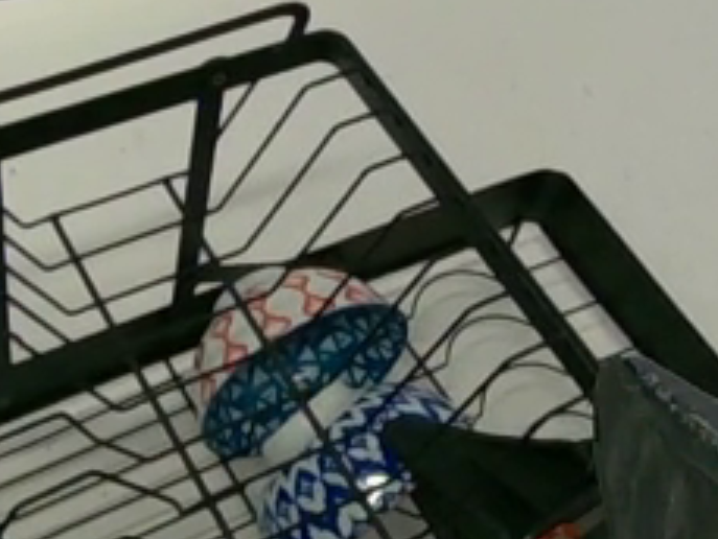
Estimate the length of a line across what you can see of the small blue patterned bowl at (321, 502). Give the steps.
Real span: about 3.8 cm
Edges: (324, 447), (382, 508)
Apparent span = sqrt((382 - 324)^2 + (508 - 447)^2) = 84 px
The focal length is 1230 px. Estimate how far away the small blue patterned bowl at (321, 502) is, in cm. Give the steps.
Depth = focal length * real span / apparent span = 1230 * 3.8 / 84 = 55.6 cm
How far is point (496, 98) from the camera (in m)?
0.845
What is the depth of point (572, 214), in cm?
71.8
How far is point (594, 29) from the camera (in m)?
0.905
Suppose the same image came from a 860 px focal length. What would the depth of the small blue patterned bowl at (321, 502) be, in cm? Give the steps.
Depth = focal length * real span / apparent span = 860 * 3.8 / 84 = 38.9 cm
